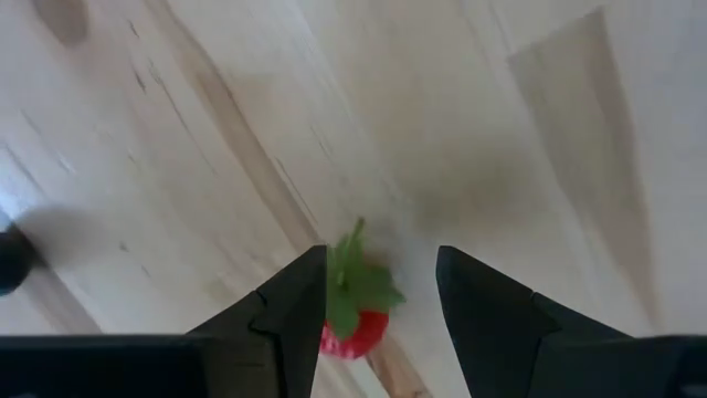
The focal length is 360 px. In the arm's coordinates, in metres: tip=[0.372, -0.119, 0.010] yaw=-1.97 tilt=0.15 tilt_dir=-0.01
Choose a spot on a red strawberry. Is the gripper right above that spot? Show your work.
Red strawberry: pixel (349, 348)
Where the gripper would land: (387, 241)
Offset right in the image ≈ -0.013 m
Offset up in the image ≈ -0.036 m
Image right, in the arm's axes = (cos(yaw), sin(yaw)) = (cos(-1.97), sin(-1.97)) = (-0.389, -0.921)
Image up, in the arm's axes = (-sin(yaw), cos(yaw)) = (0.921, -0.389)
Move = offset right * image right + offset up * image up = -0.013 * (-0.389, -0.921) + (-0.036) * (0.921, -0.389) = (-0.028, 0.026) m
Target = tip + move = (0.372, -0.119) + (-0.028, 0.026) = (0.344, -0.093) m
Length of the move = sqrt((-0.028)^2 + 0.026^2) = 0.038 m
Lined up (within 0.02 m)? 0.038 >= 0.02, so no
